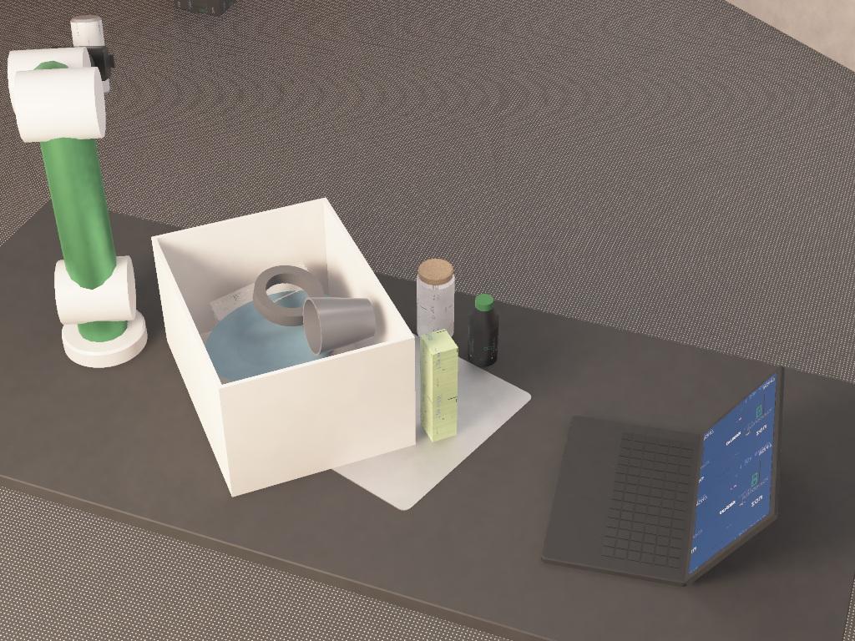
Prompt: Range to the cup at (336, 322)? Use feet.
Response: Approximately 7 feet.

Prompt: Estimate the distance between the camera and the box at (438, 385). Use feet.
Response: Somewhere near 7 feet.

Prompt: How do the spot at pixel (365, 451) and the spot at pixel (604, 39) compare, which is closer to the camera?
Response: Should be the spot at pixel (365, 451).

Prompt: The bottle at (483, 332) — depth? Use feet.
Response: Depth: 8 feet.

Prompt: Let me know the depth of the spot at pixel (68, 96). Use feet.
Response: Its depth is about 7 feet.

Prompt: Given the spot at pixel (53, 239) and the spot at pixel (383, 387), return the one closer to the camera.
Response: I'd say the spot at pixel (383, 387).

